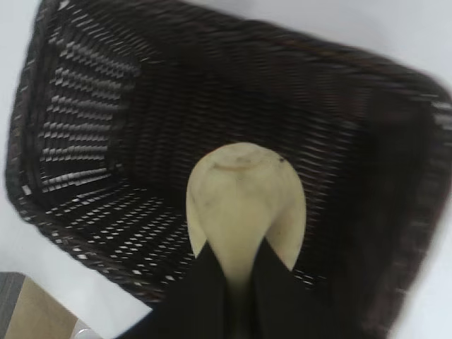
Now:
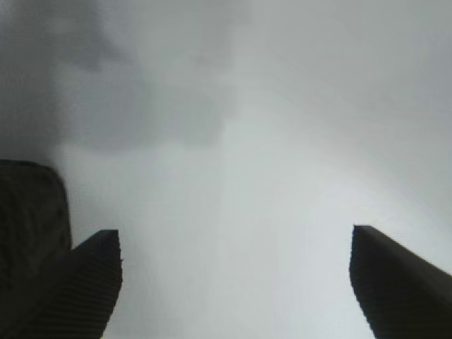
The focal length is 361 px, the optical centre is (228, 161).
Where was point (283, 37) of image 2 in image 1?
out of view
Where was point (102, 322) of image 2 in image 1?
on the gripper
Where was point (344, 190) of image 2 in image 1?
out of view
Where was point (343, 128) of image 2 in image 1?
out of view
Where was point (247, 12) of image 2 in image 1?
out of view
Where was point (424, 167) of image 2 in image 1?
out of view
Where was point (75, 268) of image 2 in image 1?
on the gripper
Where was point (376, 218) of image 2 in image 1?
out of view
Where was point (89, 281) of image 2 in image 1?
on the gripper
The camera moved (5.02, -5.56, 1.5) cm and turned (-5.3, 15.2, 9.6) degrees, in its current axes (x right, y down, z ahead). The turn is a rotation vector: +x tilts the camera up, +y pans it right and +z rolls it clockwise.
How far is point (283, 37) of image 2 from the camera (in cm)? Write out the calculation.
Match in image 1: out of view, so can't triangulate
Estimated depth ≈ 28.2 cm
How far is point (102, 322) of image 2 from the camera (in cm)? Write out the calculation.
Match in image 1: it moves with the camera, so can't triangulate
Estimated depth ≈ 10.7 cm
